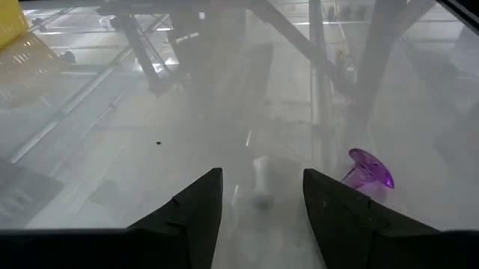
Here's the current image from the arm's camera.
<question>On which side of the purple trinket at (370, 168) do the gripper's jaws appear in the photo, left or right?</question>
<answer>left</answer>
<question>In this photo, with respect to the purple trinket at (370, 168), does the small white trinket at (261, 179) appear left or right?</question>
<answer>left</answer>
